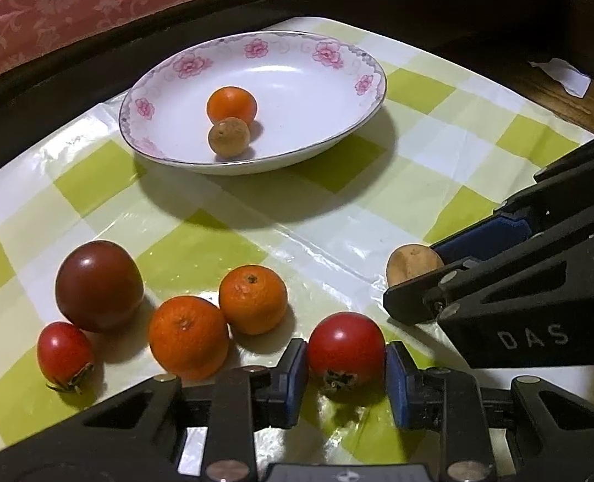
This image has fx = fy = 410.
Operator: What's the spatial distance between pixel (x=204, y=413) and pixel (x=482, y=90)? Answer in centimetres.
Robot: roughly 32.6 cm
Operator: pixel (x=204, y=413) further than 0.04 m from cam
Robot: yes
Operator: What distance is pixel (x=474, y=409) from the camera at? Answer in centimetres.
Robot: roughly 7.7 cm
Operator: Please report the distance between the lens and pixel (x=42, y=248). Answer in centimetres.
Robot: roughly 21.8 cm
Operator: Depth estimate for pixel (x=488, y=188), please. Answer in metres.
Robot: roughly 0.231 m
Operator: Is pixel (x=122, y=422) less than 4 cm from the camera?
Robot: no
